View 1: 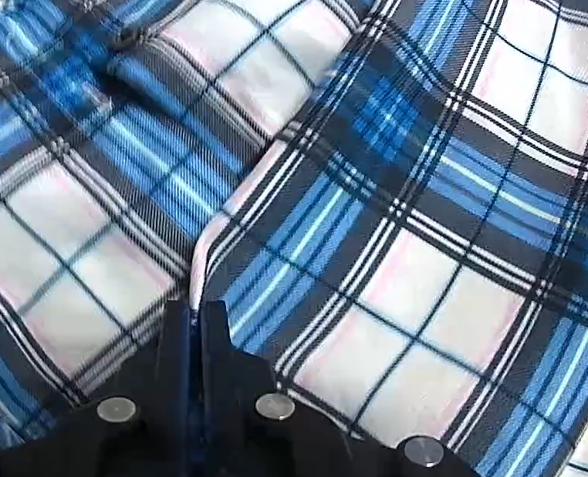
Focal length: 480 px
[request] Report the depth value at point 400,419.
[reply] roughly 11.0 cm
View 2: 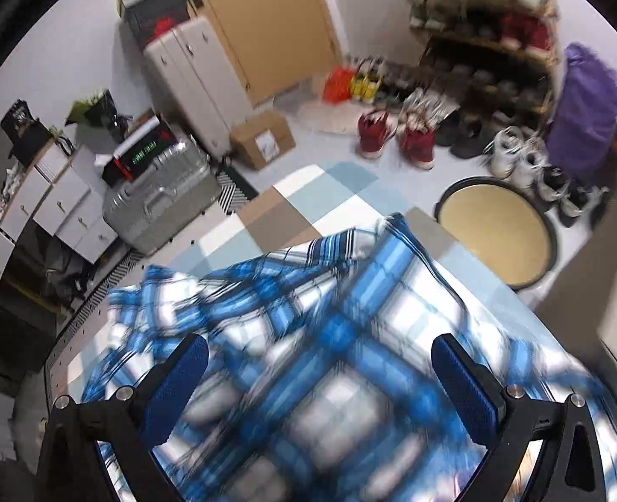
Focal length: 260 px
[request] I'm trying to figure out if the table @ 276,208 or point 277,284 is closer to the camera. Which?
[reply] point 277,284
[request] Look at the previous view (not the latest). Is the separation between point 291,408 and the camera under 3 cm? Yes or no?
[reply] no
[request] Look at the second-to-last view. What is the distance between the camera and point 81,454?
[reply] roughly 6.3 cm
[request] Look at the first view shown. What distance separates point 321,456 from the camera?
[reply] roughly 7.1 cm
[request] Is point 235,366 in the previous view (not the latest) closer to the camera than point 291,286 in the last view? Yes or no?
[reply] yes
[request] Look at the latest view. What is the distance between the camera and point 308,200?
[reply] roughly 29.4 cm
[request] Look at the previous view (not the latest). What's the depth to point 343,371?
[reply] roughly 11.3 cm
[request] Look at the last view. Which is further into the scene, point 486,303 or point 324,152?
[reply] point 324,152
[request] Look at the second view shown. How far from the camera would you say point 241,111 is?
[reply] roughly 106.1 cm
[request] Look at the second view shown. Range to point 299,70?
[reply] roughly 152.1 cm
